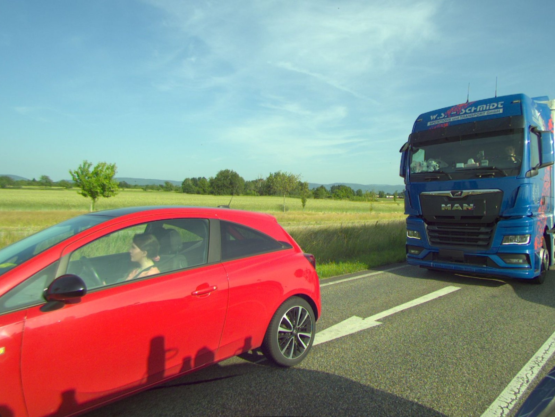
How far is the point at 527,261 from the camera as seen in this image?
20.4ft

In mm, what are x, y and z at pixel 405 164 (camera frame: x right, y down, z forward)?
(3053, -1016, 8157)

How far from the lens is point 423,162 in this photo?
25.1ft

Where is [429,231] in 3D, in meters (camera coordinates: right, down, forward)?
(3.28, 0.47, 7.37)

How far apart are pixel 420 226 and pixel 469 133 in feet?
6.79

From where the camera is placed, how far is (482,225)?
6577 millimetres

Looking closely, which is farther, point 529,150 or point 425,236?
point 425,236

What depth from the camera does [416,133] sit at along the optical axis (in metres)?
7.78

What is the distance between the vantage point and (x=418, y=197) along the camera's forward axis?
7.54m

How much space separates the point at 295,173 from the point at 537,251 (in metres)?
26.1

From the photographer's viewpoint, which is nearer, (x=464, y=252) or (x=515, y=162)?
(x=515, y=162)

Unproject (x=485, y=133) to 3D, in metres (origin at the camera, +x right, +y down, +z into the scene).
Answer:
(4.08, -1.40, 6.69)

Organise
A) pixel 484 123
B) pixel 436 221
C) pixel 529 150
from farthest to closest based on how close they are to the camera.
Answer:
pixel 436 221 → pixel 484 123 → pixel 529 150

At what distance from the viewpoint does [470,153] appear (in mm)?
8118

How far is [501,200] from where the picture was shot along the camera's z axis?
6.38 m

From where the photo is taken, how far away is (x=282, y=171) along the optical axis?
31957 millimetres

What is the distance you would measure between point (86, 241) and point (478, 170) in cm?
682

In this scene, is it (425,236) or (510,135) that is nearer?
(510,135)

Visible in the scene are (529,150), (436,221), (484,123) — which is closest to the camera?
(529,150)

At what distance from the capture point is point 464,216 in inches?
270

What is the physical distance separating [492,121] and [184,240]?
652 centimetres

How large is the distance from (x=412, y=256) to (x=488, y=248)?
158 cm

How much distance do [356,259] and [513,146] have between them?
14.7 ft
